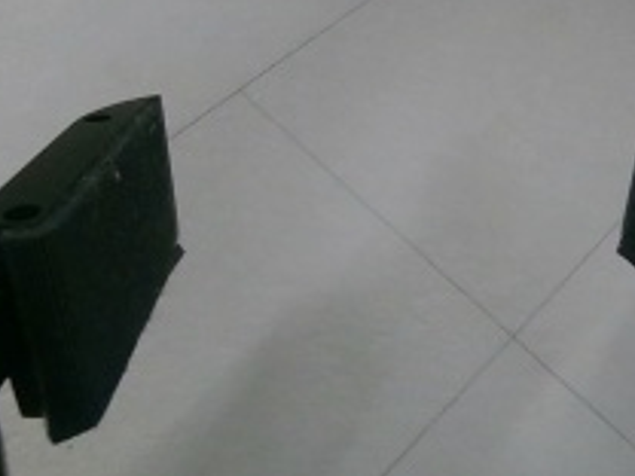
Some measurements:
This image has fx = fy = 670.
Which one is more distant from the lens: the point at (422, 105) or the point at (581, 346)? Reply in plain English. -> The more distant is the point at (422, 105).
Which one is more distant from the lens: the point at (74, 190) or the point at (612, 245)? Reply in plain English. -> The more distant is the point at (612, 245).
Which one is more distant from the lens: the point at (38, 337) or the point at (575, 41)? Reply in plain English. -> The more distant is the point at (575, 41).
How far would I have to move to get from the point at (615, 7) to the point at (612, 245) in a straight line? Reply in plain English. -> Somewhere around 7.8 centimetres.
